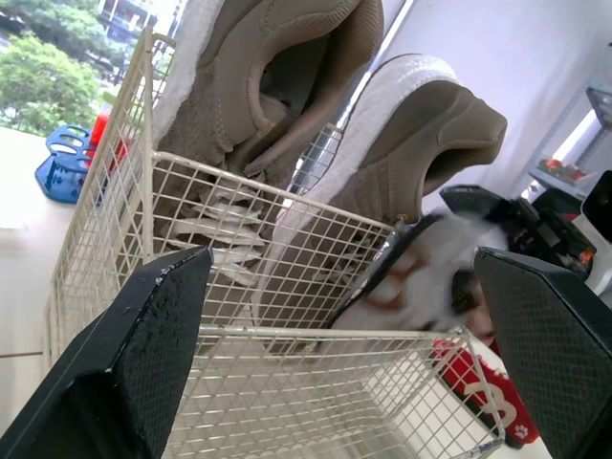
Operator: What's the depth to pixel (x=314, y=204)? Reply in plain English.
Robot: Pixel (x=314, y=204) has a depth from the camera of 24.0 cm.
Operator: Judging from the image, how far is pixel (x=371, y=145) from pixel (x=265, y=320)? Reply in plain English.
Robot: From pixel (x=371, y=145) to pixel (x=265, y=320) it is 14.8 cm.
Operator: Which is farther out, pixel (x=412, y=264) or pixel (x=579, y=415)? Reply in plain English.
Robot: Comparing pixel (x=579, y=415) and pixel (x=412, y=264), the more distant object is pixel (x=412, y=264).
